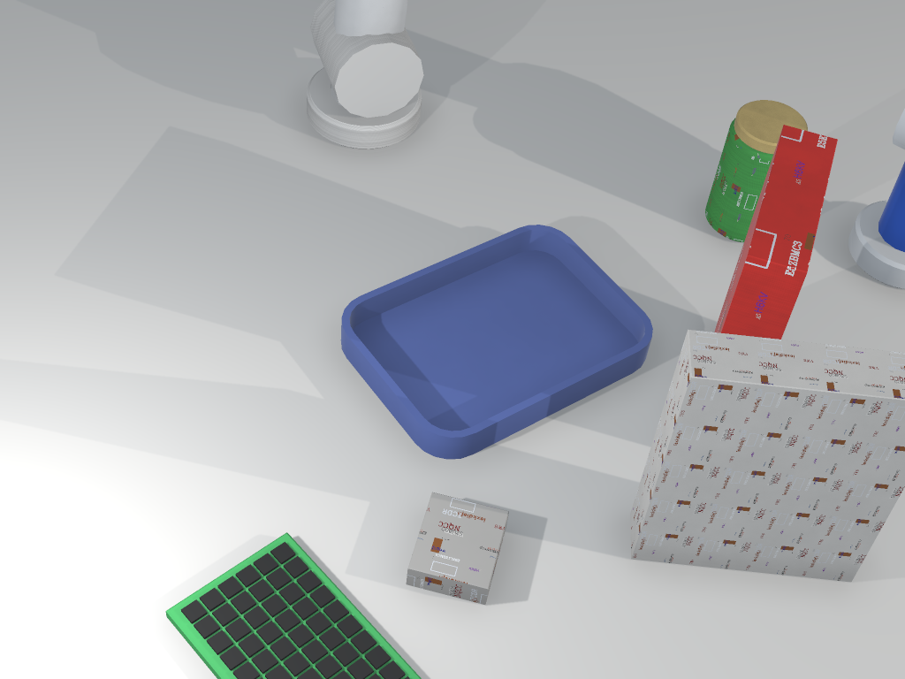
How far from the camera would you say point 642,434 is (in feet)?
4.480

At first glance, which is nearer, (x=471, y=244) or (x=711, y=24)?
(x=471, y=244)

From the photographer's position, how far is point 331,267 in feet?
4.872

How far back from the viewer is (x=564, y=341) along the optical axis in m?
1.436

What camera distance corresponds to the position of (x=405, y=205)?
156.0 cm

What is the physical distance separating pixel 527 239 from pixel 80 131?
1.779 ft

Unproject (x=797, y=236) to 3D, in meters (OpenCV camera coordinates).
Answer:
(0.295, -0.088, 1.167)

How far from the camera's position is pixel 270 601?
46.69 inches

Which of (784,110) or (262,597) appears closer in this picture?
(262,597)

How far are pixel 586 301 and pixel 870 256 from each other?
1.085ft

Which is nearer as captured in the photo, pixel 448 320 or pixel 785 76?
pixel 448 320

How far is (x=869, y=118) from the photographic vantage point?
1738 mm

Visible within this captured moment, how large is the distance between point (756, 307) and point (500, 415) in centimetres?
27.7

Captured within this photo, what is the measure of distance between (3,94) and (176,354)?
0.471 meters

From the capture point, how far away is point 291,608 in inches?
46.71

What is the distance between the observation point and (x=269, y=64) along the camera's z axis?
5.615 feet

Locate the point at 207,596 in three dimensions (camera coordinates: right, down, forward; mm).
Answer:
(-213, 223, 1184)
